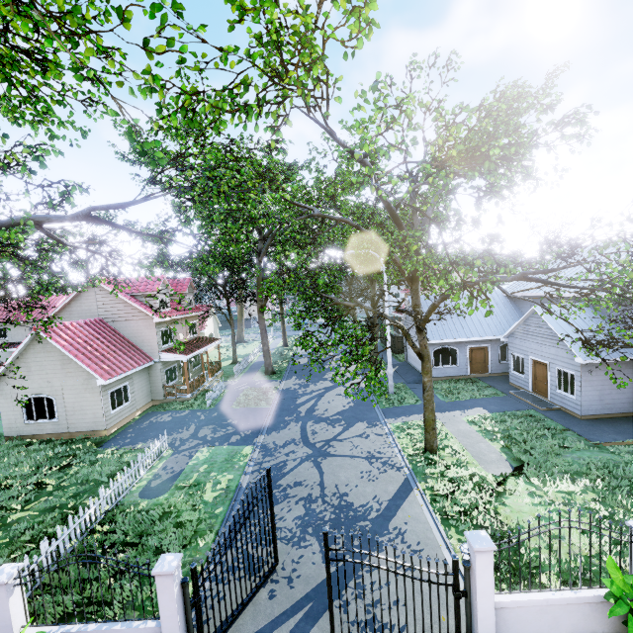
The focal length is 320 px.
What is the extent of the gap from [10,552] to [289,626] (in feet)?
29.6

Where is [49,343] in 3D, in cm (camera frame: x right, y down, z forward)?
(-1511, 154, 1794)

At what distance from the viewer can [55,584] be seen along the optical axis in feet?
29.5

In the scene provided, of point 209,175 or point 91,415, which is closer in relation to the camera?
point 209,175

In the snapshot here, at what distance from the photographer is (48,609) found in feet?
25.9

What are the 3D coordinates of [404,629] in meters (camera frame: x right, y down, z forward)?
(1.97, 7.04, 7.11)

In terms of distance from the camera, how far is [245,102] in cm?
492

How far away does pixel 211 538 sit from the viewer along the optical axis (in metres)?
10.3

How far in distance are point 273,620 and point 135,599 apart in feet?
12.6

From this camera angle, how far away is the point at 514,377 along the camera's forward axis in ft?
69.7

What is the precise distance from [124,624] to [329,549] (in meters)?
4.49

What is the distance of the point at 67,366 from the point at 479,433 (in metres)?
22.5

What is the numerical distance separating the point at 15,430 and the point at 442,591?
2312 centimetres

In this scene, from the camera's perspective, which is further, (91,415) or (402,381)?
(402,381)

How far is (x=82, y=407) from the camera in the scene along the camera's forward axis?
18.2 meters

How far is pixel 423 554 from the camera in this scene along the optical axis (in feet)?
29.7

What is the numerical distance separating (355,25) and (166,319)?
890 inches

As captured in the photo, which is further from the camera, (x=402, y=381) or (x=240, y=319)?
(x=240, y=319)

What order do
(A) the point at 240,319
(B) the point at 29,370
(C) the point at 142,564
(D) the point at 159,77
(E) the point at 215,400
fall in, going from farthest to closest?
(A) the point at 240,319 > (E) the point at 215,400 > (B) the point at 29,370 > (C) the point at 142,564 > (D) the point at 159,77

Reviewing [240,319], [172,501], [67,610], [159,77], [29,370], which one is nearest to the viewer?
[159,77]

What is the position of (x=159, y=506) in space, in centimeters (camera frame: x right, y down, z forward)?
(-585, 711, 1182)

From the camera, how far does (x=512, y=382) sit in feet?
70.5

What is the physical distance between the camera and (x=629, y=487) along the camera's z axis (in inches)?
399
